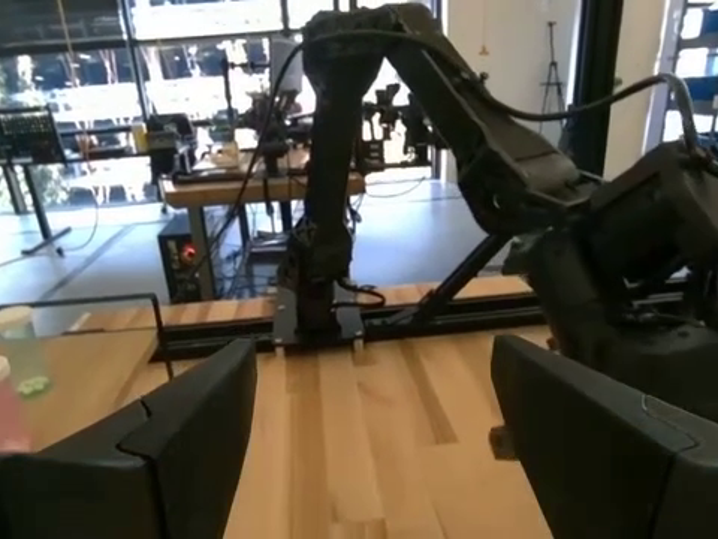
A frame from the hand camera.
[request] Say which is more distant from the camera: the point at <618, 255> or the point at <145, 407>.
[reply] point at <618, 255>
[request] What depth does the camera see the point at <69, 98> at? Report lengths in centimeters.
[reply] 400.9
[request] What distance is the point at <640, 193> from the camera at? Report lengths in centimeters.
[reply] 29.1
